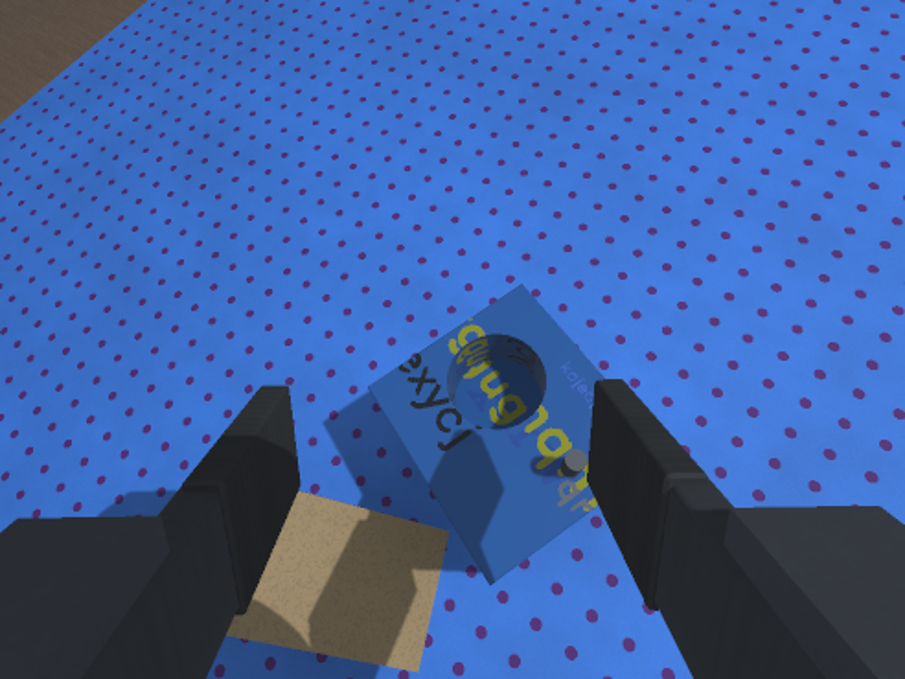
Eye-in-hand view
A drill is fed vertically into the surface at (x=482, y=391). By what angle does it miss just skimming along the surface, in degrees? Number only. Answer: 90
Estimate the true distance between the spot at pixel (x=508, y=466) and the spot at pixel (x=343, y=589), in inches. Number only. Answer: 3
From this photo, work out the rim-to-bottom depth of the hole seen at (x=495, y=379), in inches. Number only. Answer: 1
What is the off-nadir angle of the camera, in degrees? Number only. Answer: 23
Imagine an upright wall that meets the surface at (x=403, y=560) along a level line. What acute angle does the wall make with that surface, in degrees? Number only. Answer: 61
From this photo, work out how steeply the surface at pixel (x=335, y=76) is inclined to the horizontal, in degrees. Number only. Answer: 0
